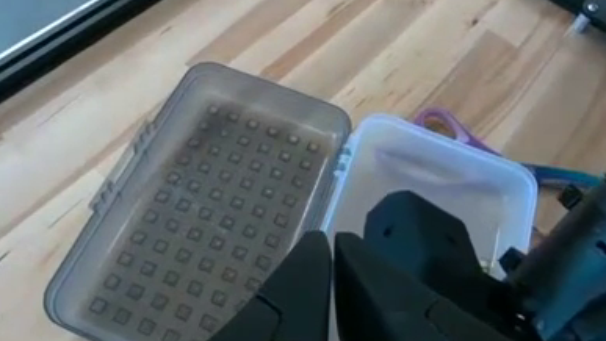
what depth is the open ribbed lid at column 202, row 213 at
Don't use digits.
Thirty-five centimetres.

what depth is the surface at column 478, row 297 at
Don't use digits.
Twenty centimetres.

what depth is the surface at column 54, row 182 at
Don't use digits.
Thirty-six centimetres.

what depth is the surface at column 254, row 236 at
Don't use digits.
Thirty-five centimetres.

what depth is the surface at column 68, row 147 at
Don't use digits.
Thirty-eight centimetres.

